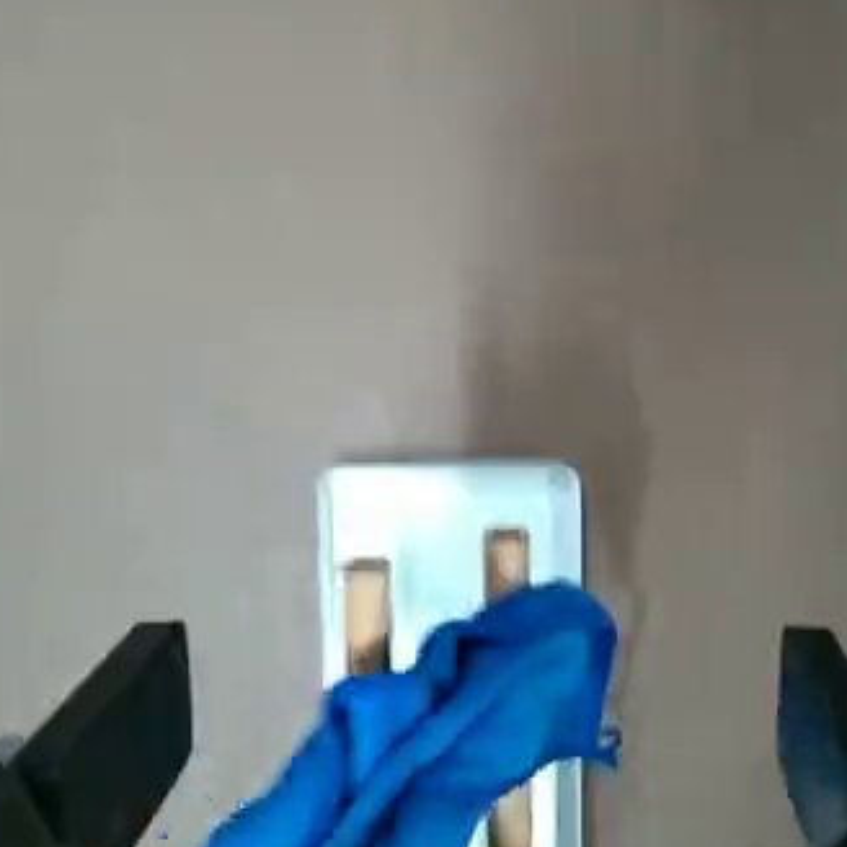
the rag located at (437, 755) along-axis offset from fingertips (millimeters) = 105
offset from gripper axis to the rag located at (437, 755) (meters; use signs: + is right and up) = -0.022, -0.083
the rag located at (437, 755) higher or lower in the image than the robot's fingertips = lower
